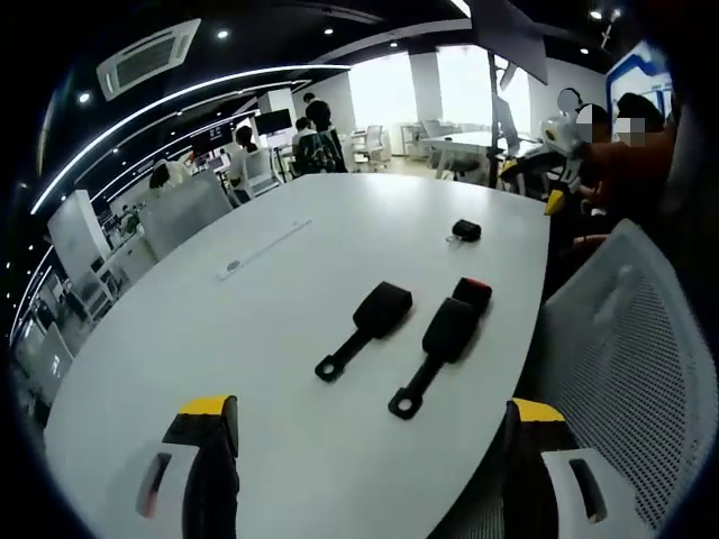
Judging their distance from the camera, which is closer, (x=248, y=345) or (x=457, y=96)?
(x=248, y=345)

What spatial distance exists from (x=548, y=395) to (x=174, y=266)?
973mm

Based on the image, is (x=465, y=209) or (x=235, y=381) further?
(x=465, y=209)

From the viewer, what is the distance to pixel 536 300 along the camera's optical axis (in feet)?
0.98

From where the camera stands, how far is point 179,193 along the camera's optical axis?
0.79 meters

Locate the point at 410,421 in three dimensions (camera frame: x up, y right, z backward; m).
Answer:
(-0.139, 0.041, -0.213)

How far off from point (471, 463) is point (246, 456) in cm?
24.0

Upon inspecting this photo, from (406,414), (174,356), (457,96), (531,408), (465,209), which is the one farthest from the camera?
(457,96)

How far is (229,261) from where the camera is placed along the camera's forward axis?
1.748 ft

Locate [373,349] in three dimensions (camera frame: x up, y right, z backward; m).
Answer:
(-0.079, 0.003, -0.289)

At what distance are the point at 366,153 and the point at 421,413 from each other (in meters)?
4.13

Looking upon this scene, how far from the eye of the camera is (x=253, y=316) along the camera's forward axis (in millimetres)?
366

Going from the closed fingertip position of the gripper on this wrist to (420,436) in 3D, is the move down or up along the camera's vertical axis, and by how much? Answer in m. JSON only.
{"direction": "down", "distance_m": 0.091}

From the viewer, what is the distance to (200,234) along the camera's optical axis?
0.78 meters

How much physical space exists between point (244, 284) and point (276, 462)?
0.35 metres

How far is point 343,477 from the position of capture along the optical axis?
0.573 ft

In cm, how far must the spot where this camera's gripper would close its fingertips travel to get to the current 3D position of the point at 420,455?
13.3

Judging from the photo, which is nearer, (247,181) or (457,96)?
(247,181)

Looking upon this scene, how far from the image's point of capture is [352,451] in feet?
0.64

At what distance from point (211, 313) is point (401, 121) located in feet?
15.86

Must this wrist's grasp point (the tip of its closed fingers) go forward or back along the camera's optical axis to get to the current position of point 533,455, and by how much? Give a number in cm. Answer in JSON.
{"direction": "back", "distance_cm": 6.7}

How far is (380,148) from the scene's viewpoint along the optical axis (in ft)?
12.05

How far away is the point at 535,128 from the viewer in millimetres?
2594

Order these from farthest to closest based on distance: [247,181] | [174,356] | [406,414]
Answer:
[247,181] > [174,356] > [406,414]

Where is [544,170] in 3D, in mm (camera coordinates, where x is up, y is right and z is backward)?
(216, 322, -316)

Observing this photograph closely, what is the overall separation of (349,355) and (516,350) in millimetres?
208

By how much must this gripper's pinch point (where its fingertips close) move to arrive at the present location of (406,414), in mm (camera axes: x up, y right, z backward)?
(-73, 32, -100)
